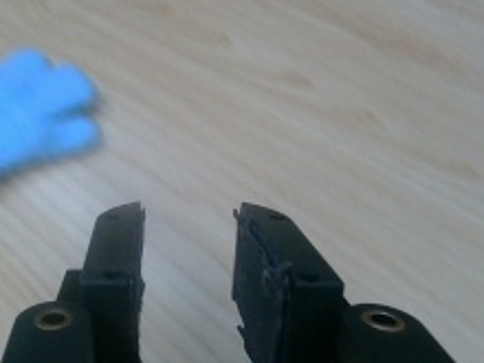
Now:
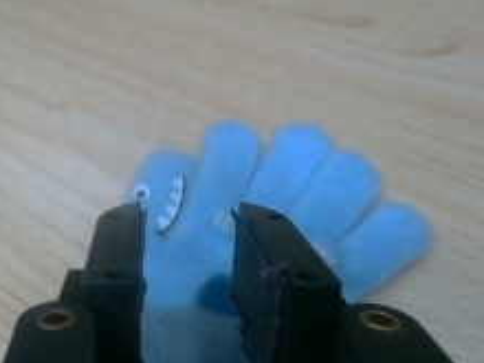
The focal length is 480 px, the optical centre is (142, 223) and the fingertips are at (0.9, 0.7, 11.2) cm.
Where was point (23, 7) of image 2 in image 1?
[155, 90]
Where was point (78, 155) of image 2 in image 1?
[200, 248]
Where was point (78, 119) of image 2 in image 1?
[202, 213]
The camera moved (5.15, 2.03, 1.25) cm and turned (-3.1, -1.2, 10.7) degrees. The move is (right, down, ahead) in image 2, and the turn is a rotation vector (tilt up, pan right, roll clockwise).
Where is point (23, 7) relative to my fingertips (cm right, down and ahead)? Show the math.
Match in image 1: (155, 90)
Lens distortion: small
With the camera's turn undone = (155, 90) rotated by (3.1, 1.2, -10.7) degrees = (138, 61)
Parallax in x = 138 − 23 = 115 px
Pixels from centre = 138 − 142 = -4 px
Depth = (focal length × move right − pixels from centre × move ahead) ÷ parallax = (480 × 5.15 − (-4) × 1.25) ÷ 115 = (2472 − (-5)) ÷ 115 = 2477 ÷ 115 = 21.5 cm
Right of the camera = (x − centre x) × depth ÷ focal length = (23 − 142) × 21.5 ÷ 480 = -5.3 cm
Down from the camera = (y − centre y) × depth ÷ focal length = (7 − 223) × 21.5 ÷ 480 = -9.7 cm
Offset = (right, down, depth) − fingertips = (-5.3, -9.7, 21.5) − (0.9, 0.7, 11.2) = (-6.2, -10.4, 10.3) cm
Is that point where the fingertips would close? no
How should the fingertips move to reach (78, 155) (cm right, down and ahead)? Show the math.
Match in image 1: (200, 248)
Lens distortion: small
With the camera's turn undone = (200, 248) rotated by (3.1, 1.2, -10.7) degrees = (211, 210)
Parallax in x = 211 − 78 = 133 px
Pixels from centre = 211 − 142 = 69 px
Depth = (focal length × move right − pixels from centre × move ahead) ÷ parallax = (480 × 5.15 − 69 × 1.25) ÷ 133 = (2472 − 86.25) ÷ 133 = 2385.75 ÷ 133 = 17.9 cm
Right of the camera = (x − centre x) × depth ÷ focal length = (78 − 142) × 17.9 ÷ 480 = -2.4 cm
Down from the camera = (y − centre y) × depth ÷ focal length = (155 − 223) × 17.9 ÷ 480 = -2.5 cm
Offset = (right, down, depth) − fingertips = (-2.4, -2.5, 17.9) − (0.9, 0.7, 11.2) = (-3.3, -3.2, 6.7) cm
Is that point where the fingertips would close? no
